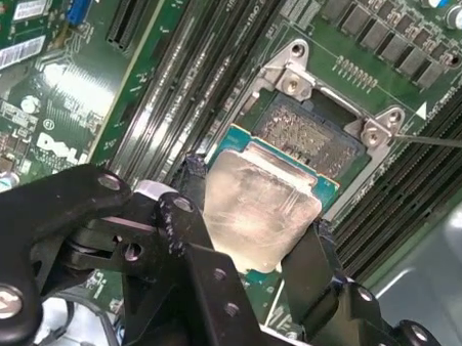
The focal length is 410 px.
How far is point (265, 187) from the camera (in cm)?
14.0
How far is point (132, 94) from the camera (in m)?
0.165
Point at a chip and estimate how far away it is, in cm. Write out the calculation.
Location: (260, 200)
Edge pixels: (206, 179), (302, 235)
Apparent size = sqrt((302 - 206)**2 + (235 - 179)**2) = 111 px
Actual size ~ 4.1 cm
Depth = focal length * actual size / apparent size = 410 * 4.1 / 111 = 15.1 cm
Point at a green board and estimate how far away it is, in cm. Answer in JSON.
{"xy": [54, 122], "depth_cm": 19.2}
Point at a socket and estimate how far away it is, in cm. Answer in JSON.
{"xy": [315, 128], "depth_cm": 18.9}
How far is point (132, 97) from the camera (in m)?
0.167
